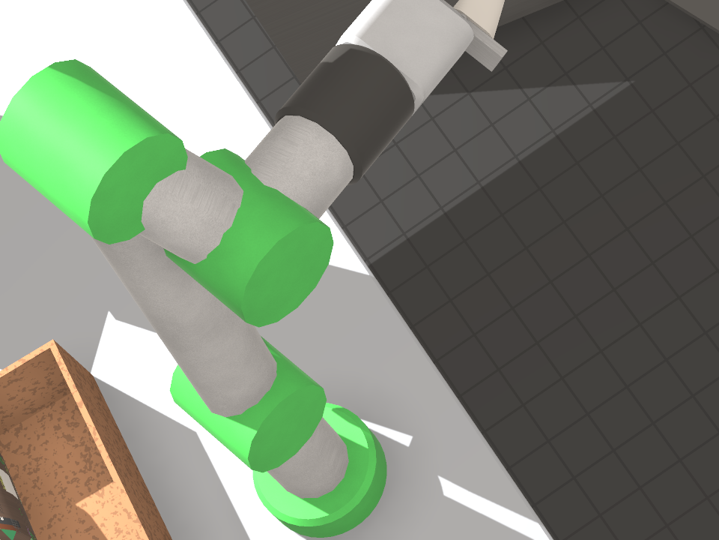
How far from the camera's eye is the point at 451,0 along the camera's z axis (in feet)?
8.766

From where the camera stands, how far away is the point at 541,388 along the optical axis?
101.17 inches

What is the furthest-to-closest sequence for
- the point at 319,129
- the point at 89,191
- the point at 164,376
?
the point at 164,376
the point at 319,129
the point at 89,191

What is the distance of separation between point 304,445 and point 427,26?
33.3cm

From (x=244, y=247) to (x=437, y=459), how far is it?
1.439 ft

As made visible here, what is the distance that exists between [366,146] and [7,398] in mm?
501

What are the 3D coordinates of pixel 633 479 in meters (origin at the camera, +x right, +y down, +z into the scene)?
(0.281, 0.214, 2.503)

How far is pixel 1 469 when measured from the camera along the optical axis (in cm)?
170.2

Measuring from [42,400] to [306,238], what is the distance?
0.523 metres

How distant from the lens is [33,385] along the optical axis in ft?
5.719

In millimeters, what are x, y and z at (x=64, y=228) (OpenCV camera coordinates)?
(-221, -31, 1835)

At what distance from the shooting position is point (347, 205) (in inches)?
106.96

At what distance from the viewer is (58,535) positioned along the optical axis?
173.6 centimetres

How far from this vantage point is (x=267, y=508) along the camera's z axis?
5.471 ft

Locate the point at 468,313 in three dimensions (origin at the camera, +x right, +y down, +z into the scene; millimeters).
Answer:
(117, 46, 2626)

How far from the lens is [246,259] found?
1280 mm

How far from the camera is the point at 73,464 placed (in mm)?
1754

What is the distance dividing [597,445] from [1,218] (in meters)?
0.877

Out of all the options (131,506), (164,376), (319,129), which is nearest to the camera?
(319,129)

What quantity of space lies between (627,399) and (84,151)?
1.385m

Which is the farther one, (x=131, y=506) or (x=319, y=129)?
(x=131, y=506)

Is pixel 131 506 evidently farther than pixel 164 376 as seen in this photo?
No
